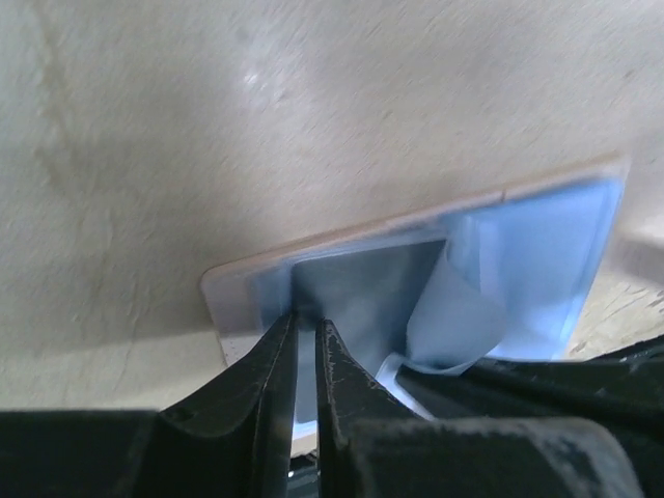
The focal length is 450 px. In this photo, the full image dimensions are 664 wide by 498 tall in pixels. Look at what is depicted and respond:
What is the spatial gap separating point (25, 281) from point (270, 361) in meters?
0.062

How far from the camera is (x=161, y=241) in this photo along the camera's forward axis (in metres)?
0.112

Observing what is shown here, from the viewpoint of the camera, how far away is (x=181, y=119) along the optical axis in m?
0.094

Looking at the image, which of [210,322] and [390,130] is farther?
[210,322]

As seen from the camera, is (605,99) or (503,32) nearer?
(503,32)

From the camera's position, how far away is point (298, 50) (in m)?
0.094

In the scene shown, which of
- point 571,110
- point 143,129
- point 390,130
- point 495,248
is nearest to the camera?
point 143,129

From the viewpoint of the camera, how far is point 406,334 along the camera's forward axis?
178mm

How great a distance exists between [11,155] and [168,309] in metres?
0.058

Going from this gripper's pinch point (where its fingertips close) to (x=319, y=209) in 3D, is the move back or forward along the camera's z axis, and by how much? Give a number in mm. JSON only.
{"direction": "back", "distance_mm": 23}

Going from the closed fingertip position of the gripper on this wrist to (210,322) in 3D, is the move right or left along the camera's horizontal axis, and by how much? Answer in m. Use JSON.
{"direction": "left", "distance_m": 0.030}

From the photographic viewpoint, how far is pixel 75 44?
78mm

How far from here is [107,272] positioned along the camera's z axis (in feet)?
0.368

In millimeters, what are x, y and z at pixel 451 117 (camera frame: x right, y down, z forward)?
(33, -36, 122)

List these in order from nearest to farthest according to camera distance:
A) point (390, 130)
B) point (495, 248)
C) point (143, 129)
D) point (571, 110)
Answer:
point (143, 129)
point (390, 130)
point (571, 110)
point (495, 248)

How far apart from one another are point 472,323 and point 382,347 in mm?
38

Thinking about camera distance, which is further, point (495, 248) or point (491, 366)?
point (495, 248)

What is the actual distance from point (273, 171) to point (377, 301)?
68 millimetres

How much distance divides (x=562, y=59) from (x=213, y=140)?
9.8 centimetres

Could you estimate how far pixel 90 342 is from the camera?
12.6 cm

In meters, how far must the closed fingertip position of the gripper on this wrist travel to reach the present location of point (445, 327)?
0.050

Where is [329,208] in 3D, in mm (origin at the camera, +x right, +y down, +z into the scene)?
(-1, -12, 127)

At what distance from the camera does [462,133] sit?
127 millimetres

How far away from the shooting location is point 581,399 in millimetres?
122

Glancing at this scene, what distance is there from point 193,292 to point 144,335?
21 mm

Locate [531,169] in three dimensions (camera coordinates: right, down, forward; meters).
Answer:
(0.068, -0.027, 0.151)

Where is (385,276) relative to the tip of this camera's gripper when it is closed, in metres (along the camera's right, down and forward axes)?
(0.027, -0.016, 0.005)
